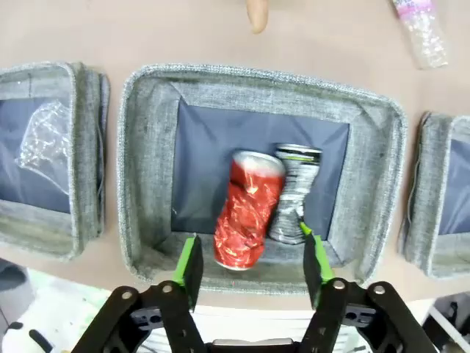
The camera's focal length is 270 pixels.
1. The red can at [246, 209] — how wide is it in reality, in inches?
1.9 in.
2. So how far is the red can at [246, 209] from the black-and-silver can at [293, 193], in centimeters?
5.7 cm.
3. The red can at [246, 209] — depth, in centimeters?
25.9 cm.
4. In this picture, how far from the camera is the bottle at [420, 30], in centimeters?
25.3 cm.
